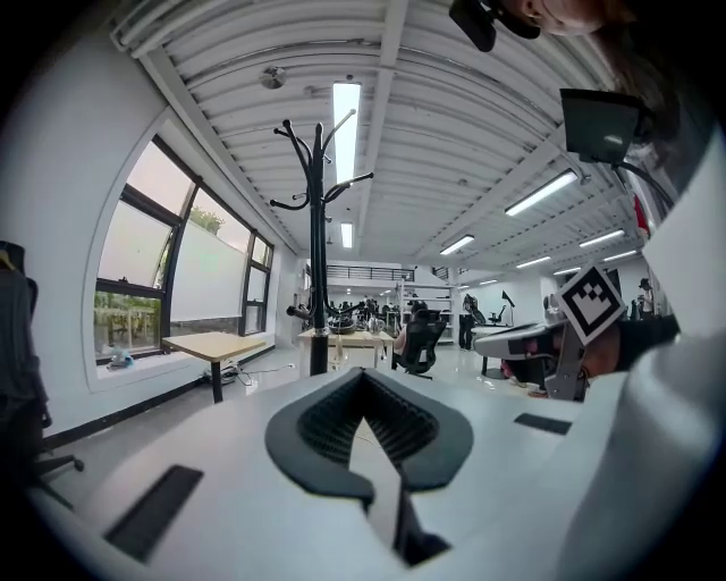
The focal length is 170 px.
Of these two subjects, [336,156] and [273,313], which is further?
[273,313]

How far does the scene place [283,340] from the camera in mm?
3690

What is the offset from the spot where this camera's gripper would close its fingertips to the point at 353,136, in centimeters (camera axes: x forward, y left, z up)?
(108.1, 7.8, 137.1)

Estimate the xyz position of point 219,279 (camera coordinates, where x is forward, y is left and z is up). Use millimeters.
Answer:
(2226, 2219, 143)

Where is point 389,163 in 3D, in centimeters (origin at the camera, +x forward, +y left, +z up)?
(186.3, -35.5, 157.7)

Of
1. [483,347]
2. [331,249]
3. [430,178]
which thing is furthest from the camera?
[331,249]

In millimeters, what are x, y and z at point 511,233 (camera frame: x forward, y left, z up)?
(3035, -3372, 1258)

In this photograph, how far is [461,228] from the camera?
2956 millimetres

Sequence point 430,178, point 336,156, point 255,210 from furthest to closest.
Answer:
point 255,210
point 430,178
point 336,156

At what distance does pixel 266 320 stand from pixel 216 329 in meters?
1.516

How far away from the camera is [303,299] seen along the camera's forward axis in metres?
4.379

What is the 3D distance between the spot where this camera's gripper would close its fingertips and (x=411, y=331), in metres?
1.840

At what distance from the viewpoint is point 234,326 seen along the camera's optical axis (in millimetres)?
2647

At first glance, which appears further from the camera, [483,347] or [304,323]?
[304,323]

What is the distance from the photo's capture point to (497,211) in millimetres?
2414

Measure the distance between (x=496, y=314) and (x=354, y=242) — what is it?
16.447 feet

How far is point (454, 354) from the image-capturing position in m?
3.366

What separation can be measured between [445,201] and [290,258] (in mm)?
3908

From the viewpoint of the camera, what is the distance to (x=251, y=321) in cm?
324.7

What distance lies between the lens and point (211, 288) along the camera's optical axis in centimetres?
206.0

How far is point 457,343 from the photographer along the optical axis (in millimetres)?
4302

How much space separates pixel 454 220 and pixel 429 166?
5.195 feet

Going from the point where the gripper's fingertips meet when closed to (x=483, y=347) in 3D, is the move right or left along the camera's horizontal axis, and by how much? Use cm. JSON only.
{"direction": "right", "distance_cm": 14.9}

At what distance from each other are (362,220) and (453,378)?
3.048 m

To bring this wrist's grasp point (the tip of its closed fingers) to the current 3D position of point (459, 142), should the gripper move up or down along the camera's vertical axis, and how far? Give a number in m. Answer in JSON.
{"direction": "up", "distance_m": 1.663}

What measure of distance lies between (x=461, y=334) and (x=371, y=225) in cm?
355.0
